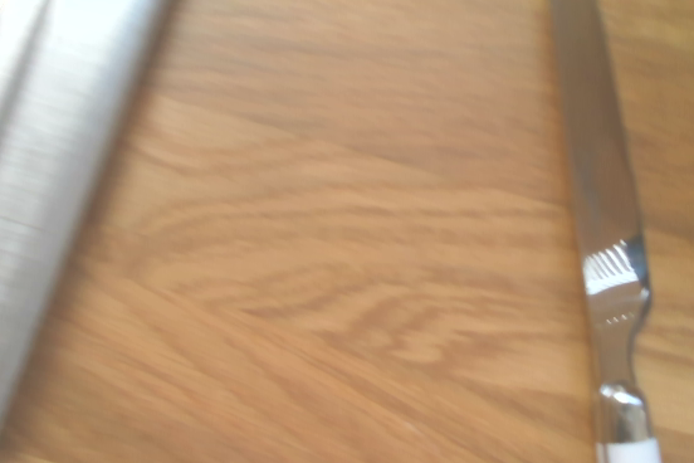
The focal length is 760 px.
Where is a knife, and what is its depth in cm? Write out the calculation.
Position in the image: (606, 186)
Edges: (582, 264), (646, 258)
Size in pixels = √((646 - 582)² + (264 - 258)²) = 64 px
Physical size ≈ 1.7 cm
Distance = focal length × physical size / size in pixels = 760 × 1.7 / 64 = 20.2 cm
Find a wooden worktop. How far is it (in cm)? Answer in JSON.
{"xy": [330, 274], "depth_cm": 21.0}
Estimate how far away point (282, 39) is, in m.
0.213
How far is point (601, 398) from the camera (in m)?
0.204
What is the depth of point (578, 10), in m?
0.210
